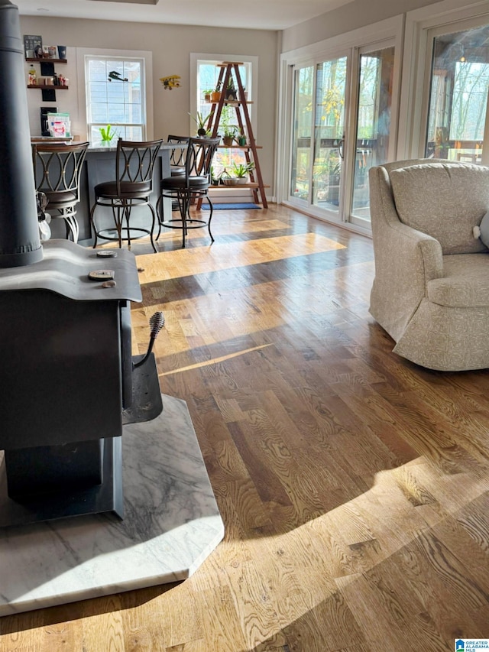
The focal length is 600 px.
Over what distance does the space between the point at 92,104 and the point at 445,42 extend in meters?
4.92

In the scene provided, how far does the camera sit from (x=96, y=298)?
150cm

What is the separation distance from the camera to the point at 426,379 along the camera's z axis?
9.45 feet

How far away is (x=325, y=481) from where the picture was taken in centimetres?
204

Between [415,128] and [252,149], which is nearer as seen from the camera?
[415,128]

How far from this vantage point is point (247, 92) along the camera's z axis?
8.79 m

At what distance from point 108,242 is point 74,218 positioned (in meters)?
0.59

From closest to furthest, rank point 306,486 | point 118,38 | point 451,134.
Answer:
point 306,486
point 451,134
point 118,38

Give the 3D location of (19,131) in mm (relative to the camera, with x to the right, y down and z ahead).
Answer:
(-553, -479, 1484)

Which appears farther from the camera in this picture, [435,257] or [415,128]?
[415,128]

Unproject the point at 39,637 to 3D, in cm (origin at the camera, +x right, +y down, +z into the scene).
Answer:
(-48, 73, 142)

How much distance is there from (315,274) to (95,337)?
3.48m

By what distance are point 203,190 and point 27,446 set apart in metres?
4.68

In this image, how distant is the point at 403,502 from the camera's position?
1.92 m

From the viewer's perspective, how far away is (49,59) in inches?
307

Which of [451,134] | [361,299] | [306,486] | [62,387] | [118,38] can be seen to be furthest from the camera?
[118,38]

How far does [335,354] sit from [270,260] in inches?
91.0

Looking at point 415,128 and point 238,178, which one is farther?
point 238,178

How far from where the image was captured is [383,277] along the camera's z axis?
345 centimetres

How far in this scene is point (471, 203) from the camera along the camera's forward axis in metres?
3.37

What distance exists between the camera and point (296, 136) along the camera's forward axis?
855 cm

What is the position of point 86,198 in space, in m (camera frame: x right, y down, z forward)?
(-1.48, -1.20, 5.66)

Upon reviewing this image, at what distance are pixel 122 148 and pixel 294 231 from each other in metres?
2.27
